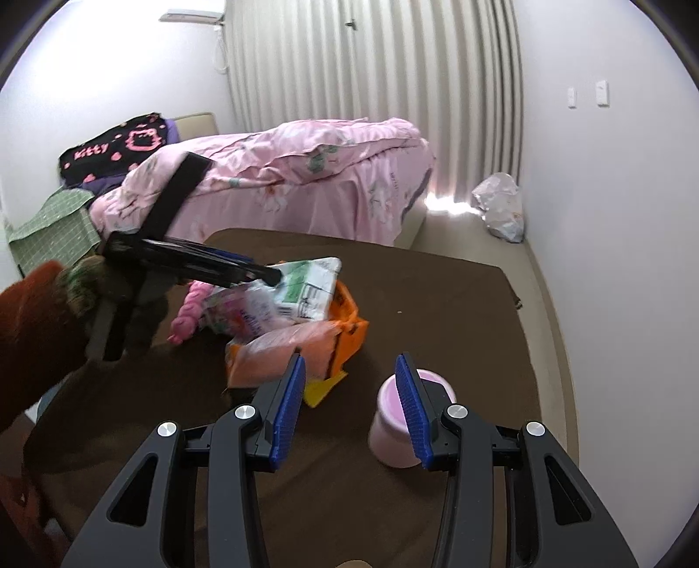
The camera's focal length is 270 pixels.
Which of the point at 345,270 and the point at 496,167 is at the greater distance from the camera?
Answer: point at 496,167
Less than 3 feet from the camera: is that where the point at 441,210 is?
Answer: No.
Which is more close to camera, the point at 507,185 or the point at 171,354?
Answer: point at 171,354
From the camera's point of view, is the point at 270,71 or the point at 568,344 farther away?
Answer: point at 270,71
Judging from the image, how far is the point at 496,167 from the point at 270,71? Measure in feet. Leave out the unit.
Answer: 7
